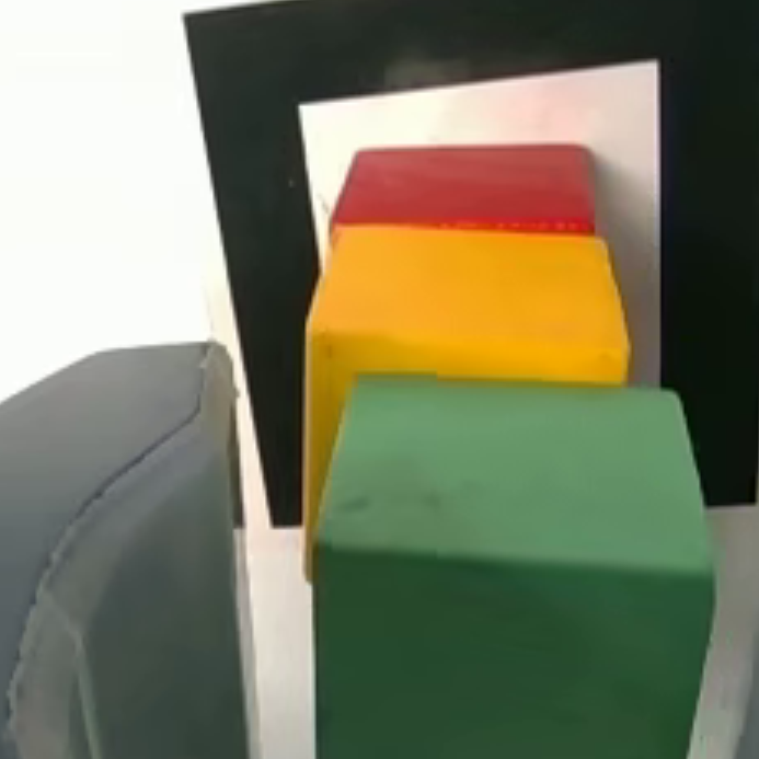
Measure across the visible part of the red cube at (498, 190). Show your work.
Physical size ~ 4.0 cm
Endpoints: (343, 190), (593, 190)
Size in pixels = 593 - 343 = 250 px
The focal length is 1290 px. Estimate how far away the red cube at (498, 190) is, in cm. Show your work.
Distance = focal length * physical size / size in pixels = 1290 * 4.0 / 250 = 20.6 cm
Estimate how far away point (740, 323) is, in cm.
23.3
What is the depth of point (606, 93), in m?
0.217
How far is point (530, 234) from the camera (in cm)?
18.9
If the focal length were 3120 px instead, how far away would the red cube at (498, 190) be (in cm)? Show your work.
Distance = focal length * physical size / size in pixels = 3120 * 4.0 / 250 = 49.9 cm
